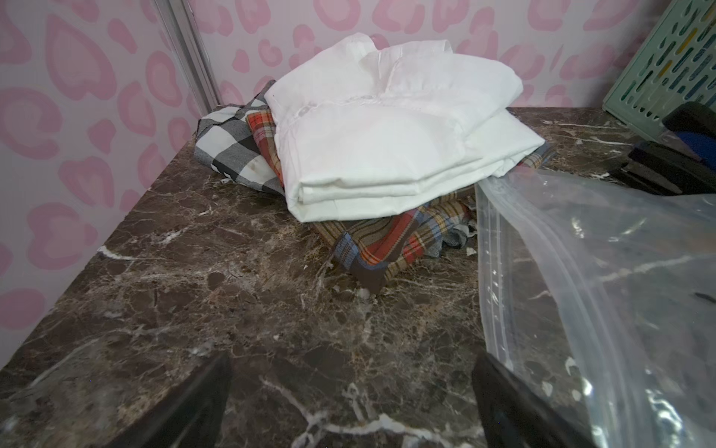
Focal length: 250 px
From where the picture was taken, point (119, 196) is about 0.323 metres away.
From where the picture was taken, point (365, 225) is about 0.215 metres away.
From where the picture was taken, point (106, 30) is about 0.310 metres away.
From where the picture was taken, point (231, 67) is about 0.438 metres away.
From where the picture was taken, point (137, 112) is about 0.354 metres away.
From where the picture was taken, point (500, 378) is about 0.081 metres away.
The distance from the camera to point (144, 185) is 0.353 metres.
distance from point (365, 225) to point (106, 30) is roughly 0.398 metres
